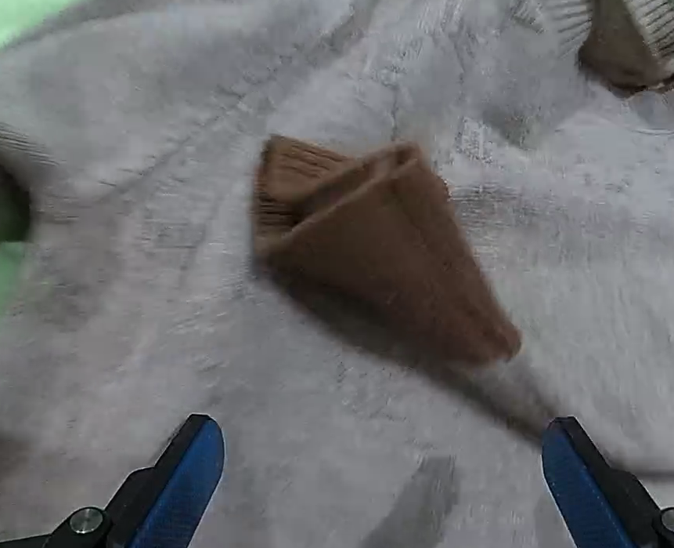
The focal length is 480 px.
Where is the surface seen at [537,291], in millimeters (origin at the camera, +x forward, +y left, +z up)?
(174, -77, -6)

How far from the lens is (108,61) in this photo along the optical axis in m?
0.165

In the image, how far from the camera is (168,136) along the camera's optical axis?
0.546ft

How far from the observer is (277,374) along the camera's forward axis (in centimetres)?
14.9

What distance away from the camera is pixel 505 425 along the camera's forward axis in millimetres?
155

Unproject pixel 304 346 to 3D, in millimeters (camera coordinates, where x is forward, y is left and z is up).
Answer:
(154, 11, -23)

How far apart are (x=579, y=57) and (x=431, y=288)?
0.546 feet

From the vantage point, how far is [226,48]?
178 millimetres

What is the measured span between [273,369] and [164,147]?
0.089 m

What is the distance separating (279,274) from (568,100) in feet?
0.545

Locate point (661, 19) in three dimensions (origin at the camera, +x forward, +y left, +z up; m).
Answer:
(0.179, -0.161, 0.134)

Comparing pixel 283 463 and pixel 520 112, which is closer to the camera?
pixel 283 463

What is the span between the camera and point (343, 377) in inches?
5.94

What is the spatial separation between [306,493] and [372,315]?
63mm

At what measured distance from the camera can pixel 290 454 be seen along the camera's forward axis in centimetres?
13.7

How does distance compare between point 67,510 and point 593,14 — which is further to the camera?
point 593,14

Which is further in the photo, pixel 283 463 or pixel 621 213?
pixel 621 213

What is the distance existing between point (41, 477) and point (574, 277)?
20.8 cm

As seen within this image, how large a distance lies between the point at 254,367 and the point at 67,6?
18.7cm

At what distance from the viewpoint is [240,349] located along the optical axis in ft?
0.489

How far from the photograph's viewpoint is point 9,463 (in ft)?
0.380
